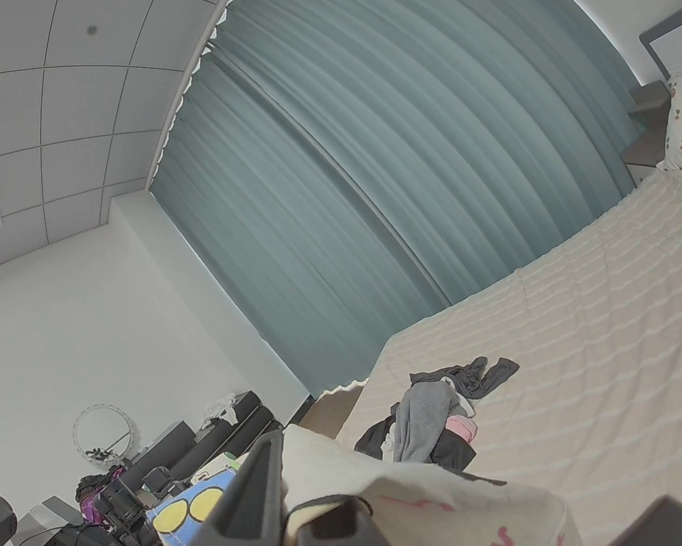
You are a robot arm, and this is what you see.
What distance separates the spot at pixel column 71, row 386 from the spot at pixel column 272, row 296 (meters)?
~1.906 m

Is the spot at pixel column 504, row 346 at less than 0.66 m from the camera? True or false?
false

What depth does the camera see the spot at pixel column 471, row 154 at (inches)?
~53.4 in

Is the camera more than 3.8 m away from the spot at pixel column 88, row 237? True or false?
false

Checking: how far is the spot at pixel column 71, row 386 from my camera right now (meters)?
~1.375 m

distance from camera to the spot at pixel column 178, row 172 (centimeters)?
~221.3 cm

